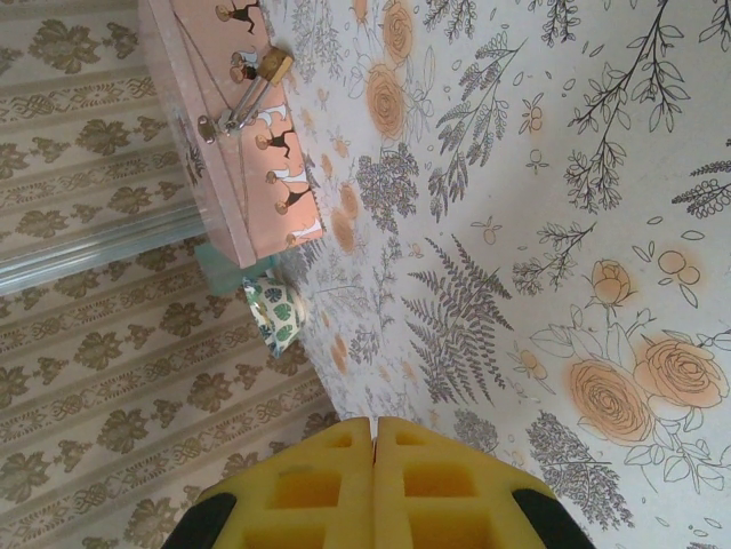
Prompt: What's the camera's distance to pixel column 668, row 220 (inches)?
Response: 5.6

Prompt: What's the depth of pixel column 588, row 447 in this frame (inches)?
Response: 8.4

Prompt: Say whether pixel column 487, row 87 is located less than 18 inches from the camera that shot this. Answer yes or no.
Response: yes

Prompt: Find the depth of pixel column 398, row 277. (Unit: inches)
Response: 12.9

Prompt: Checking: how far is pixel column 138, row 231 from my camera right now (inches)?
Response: 31.7

